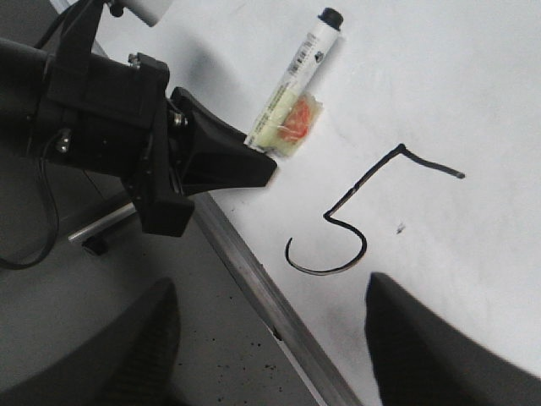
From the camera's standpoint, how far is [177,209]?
7.89 inches

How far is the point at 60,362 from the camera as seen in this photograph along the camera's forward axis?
7.2cm

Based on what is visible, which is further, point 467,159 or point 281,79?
point 281,79

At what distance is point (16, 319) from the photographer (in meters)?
1.241

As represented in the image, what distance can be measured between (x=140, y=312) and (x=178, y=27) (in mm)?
326

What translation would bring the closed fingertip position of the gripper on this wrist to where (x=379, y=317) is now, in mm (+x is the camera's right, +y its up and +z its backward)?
(25, 2, 17)

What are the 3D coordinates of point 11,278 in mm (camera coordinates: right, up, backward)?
(-812, -262, -1293)

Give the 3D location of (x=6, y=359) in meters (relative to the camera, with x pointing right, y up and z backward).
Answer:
(-0.767, -0.472, -1.193)

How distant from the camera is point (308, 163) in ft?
0.914

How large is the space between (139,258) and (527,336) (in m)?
1.238

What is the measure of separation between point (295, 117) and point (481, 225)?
126 millimetres

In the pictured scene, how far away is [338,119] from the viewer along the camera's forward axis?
0.862 feet

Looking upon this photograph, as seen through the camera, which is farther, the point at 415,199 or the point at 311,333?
the point at 311,333

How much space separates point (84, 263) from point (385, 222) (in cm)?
126.4

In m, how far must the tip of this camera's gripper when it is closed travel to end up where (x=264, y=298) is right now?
0.187

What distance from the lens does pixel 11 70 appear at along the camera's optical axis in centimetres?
19.2

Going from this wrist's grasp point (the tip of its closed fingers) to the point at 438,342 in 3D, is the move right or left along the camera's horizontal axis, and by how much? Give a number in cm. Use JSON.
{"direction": "right", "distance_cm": 3.0}

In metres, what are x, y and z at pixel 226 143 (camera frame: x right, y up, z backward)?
(-0.029, 0.032, -0.257)

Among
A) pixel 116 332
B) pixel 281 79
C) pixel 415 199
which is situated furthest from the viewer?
pixel 281 79

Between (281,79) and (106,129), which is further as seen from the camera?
(281,79)

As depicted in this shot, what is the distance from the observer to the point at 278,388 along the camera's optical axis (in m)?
1.103

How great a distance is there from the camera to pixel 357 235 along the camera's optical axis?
0.255 metres

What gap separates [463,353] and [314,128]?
21.3 centimetres

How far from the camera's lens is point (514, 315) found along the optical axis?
20.4 cm

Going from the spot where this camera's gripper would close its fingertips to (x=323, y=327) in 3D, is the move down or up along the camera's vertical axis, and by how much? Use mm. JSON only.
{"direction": "down", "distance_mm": 56}

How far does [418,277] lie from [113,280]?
47.76 inches

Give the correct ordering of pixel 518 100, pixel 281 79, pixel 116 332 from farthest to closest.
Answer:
1. pixel 281 79
2. pixel 518 100
3. pixel 116 332
